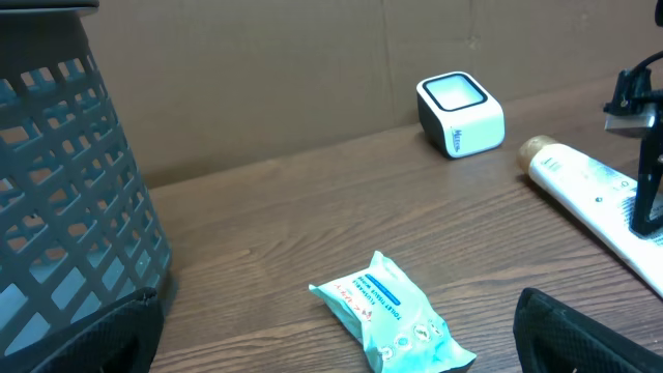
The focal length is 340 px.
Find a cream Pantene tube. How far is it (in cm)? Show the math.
Location: (593, 190)
Edge pixels: (587, 226), (631, 178)
Apparent size = √((631 - 587)² + (226 - 178)²) = 65 px
True size ≈ 6.1 cm
Depth = focal length × true size / apparent size = 340 × 6.1 / 65 = 31.9 cm
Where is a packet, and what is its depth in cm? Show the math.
Location: (376, 300)
Edge pixels: (363, 347), (425, 296)
Apparent size = √((425 - 363)² + (347 - 296)²) = 80 px
True size ≈ 5.9 cm
Depth = focal length × true size / apparent size = 340 × 5.9 / 80 = 25.1 cm
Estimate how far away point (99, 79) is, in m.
0.275
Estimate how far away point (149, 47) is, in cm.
53.3
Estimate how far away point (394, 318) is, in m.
0.243
